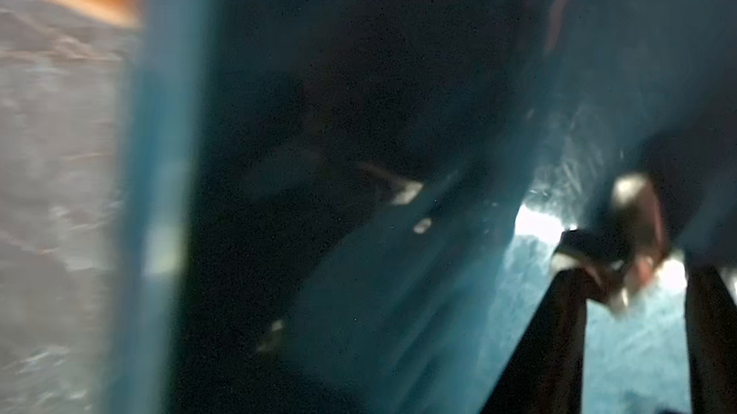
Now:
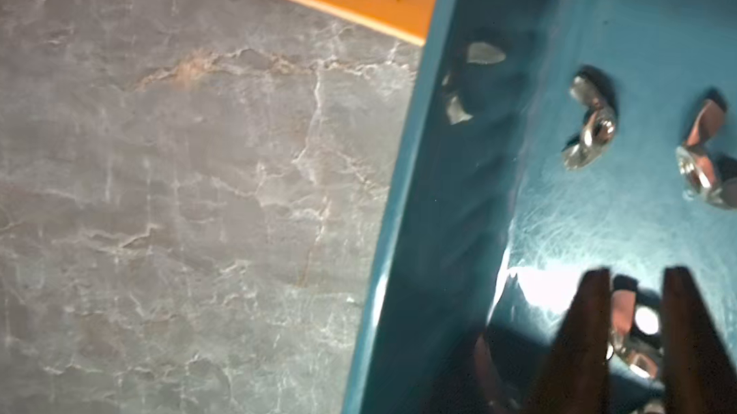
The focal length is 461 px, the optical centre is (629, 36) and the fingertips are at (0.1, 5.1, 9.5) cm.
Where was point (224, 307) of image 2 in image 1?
[39, 409]
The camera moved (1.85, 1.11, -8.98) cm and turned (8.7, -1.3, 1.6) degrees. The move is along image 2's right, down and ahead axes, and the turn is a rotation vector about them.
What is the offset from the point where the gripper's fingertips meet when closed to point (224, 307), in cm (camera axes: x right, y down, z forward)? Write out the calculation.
Same point in image 1: (39, 409)
Lens distortion: small
With the camera's turn undone = (39, 409) rotated by (-8.7, 1.3, -1.6) degrees = (-8, 547)
Disparity in y = 547 − 307 = 240 px
Pixels from centre = 547 − 36 = 511 px
Depth = (focal length × move down − pixels from centre × move ahead) / disparity = (461 × 1.11 − 511 × (-8.98)) / 240 = (511.71 − (-4588.78)) / 240 = 5100.49 / 240 = 21.3 cm
Right of the camera ≈ -18.8 cm
Down from the camera ≈ 11.8 cm
Offset = (right, down, depth) − fingertips = (-18.8, 11.8, 21.3) − (0.1, 5.1, 9.5) = (-18.9, 6.7, 11.8) cm
If I closed now, would that point be between the fingertips? no
